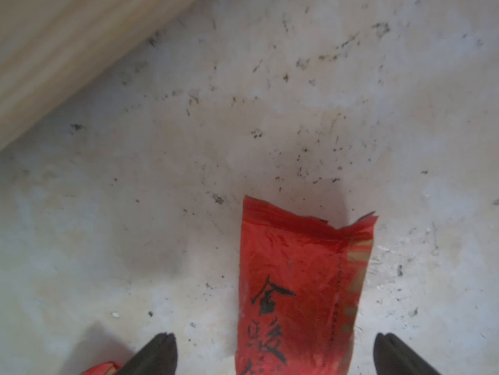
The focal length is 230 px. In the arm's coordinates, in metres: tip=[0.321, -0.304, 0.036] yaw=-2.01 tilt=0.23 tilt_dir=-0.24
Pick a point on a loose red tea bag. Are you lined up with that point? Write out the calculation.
Loose red tea bag: at (301, 295)
Where the gripper would land: (268, 340)
Error right in the image ≈ 0.012 m
Error up in the image ≈ 0.026 m
Image right, in the arm's axes = (cos(yaw), sin(yaw)) = (cos(-2.01), sin(-2.01)) = (-0.425, -0.905)
Image up, in the arm's axes = (-sin(yaw), cos(yaw)) = (0.905, -0.425)
Move = error right × image right + error up × image up = 0.012 × (-0.425, -0.905) + 0.026 × (0.905, -0.425) = (0.018, -0.022) m
New position = tip + move = (0.321, -0.304) + (0.018, -0.022) = (0.339, -0.326) m
Distance to move = √(0.018² + (-0.022)²) = 0.028 m
Lined up (within 0.02 m)? 0.028 ≥ 0.02, so no
